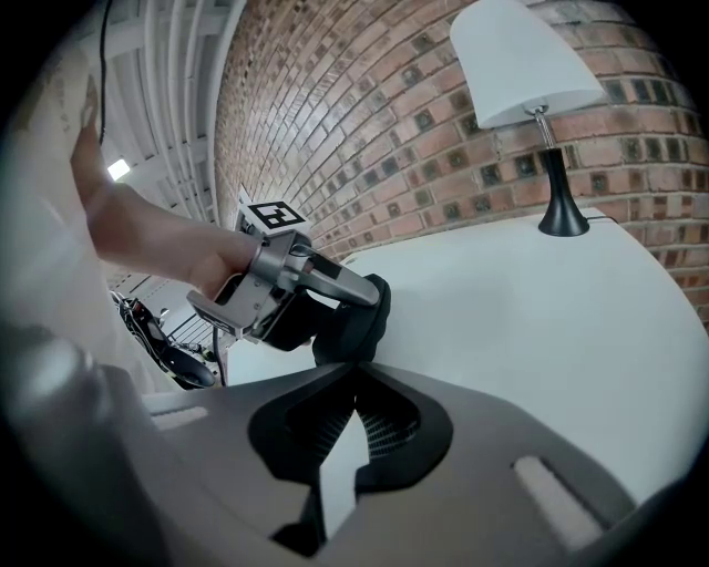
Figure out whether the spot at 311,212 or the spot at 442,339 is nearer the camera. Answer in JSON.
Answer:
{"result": "spot at 442,339"}
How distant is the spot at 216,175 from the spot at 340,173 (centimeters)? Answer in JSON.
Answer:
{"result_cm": 216.4}
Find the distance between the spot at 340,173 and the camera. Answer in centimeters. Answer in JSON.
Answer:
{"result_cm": 53.2}
